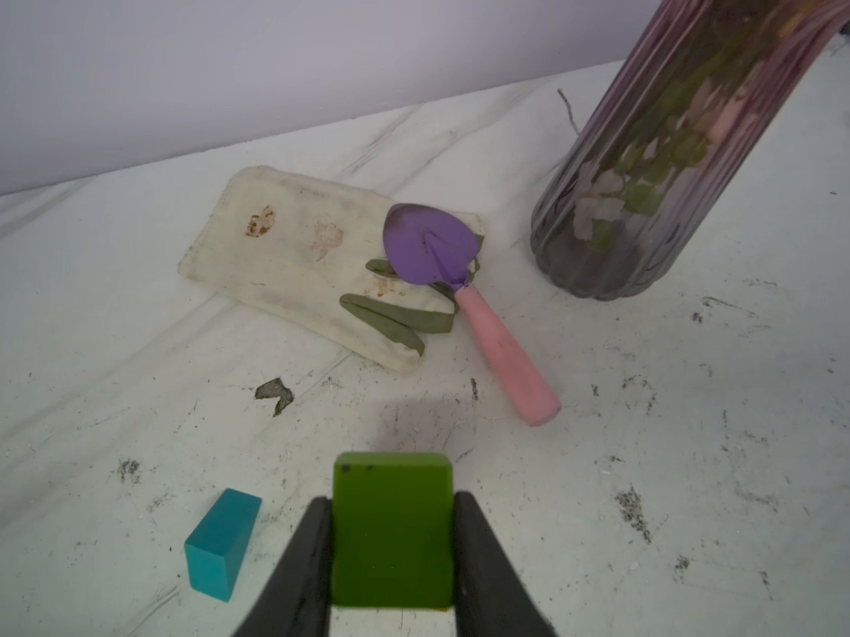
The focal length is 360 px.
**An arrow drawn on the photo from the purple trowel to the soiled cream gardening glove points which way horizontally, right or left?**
Left

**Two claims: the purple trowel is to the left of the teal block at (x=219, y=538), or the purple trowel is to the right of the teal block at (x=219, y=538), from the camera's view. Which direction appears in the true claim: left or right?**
Right

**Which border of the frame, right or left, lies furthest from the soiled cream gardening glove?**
Right

